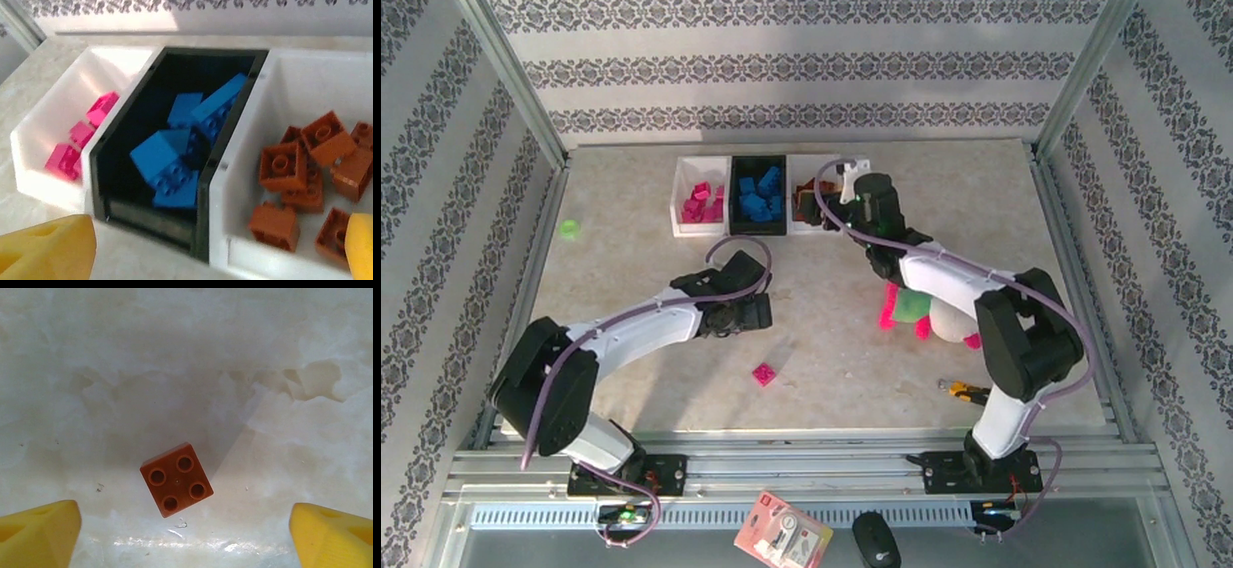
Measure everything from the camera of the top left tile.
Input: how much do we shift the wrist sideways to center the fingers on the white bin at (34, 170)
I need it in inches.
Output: left: 7.8in
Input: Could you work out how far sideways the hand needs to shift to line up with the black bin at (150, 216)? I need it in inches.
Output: left: 2.2in
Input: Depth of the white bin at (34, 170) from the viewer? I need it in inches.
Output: around 13.9in
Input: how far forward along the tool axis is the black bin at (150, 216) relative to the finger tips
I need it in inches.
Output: around 5.2in
